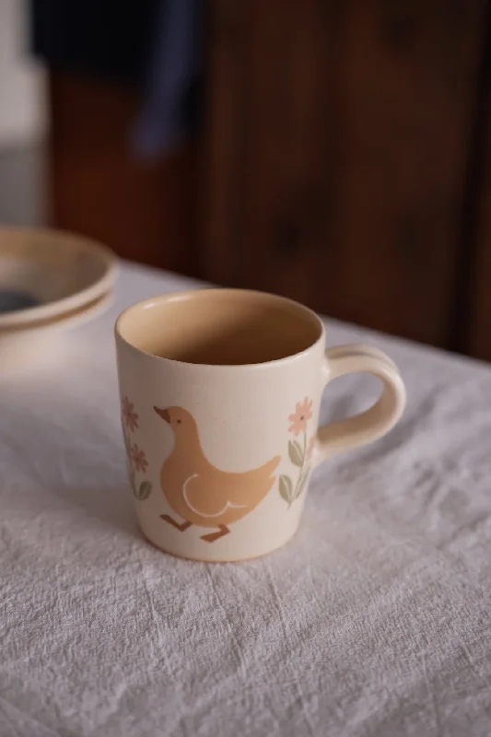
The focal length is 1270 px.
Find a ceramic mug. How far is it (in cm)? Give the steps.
Pixel: (234, 416)
Opposite edges: (179, 555), (278, 298)
Size in pixels = sqrt((278 - 179)**2 + (555 - 298)**2) = 275 px
Actual size ~ 10.7 cm
Distance = focal length * actual size / size in pixels = 1270 * 10.7 / 275 = 49.4 cm
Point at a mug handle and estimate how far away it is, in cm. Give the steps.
Pixel: (371, 415)
Opposite edges: (346, 450), (376, 348)
Size in pixels = sqrt((376 - 346)**2 + (450 - 348)**2) = 106 px
Actual size ~ 4.3 cm
Distance = focal length * actual size / size in pixels = 1270 * 4.3 / 106 = 51.5 cm
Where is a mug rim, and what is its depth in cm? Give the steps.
Pixel: (219, 292)
Opposite edges: (116, 321), (324, 329)
Size in pixels = sqrt((324 - 116)**2 + (329 - 321)**2) = 208 px
Actual size ~ 8.7 cm
Distance = focal length * actual size / size in pixels = 1270 * 8.7 / 208 = 53.1 cm
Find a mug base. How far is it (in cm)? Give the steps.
Pixel: (218, 559)
Opposite edges: (152, 546), (292, 539)
Size in pixels = sqrt((292 - 152)**2 + (546 - 539)**2) = 140 px
Actual size ~ 5.5 cm
Distance = focal length * actual size / size in pixels = 1270 * 5.5 / 140 = 49.9 cm
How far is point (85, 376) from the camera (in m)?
0.643
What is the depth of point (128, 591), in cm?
48.5
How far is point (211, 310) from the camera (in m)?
0.542
